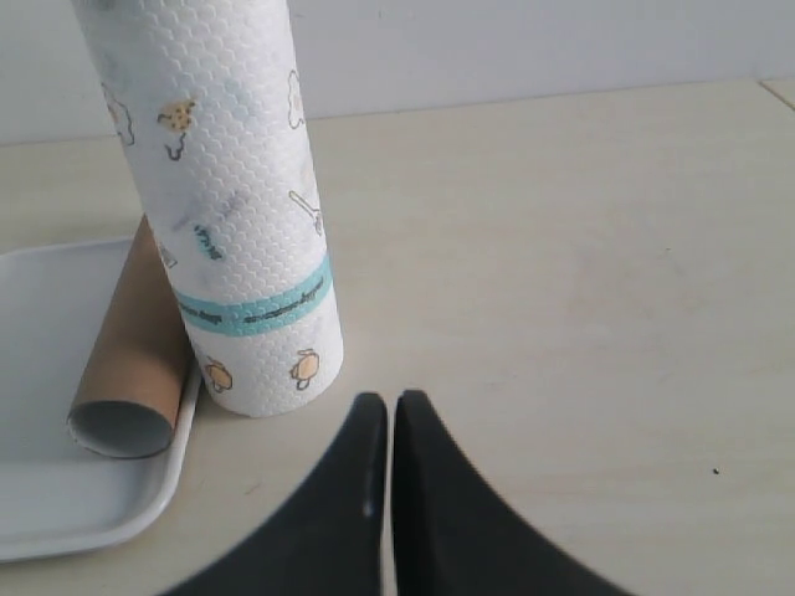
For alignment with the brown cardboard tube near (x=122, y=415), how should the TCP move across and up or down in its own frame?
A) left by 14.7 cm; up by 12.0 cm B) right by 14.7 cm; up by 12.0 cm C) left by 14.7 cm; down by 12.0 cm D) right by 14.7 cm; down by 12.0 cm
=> C)
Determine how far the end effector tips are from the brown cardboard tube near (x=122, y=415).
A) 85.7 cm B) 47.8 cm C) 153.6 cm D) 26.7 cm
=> D)
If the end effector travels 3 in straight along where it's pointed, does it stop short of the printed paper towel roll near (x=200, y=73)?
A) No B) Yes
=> B)
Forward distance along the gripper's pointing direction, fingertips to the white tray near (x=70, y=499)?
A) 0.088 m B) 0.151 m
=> B)
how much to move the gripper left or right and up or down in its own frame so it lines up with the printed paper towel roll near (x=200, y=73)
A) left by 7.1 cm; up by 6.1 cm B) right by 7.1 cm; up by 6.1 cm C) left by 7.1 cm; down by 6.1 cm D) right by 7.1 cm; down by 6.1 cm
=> A)
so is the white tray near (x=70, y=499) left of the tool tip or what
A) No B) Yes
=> B)
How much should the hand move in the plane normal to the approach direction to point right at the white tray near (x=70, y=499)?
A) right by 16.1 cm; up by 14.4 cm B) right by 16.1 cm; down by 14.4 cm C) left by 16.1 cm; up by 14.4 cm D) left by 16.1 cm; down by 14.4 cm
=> D)
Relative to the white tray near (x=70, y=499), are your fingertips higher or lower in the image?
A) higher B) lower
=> A)
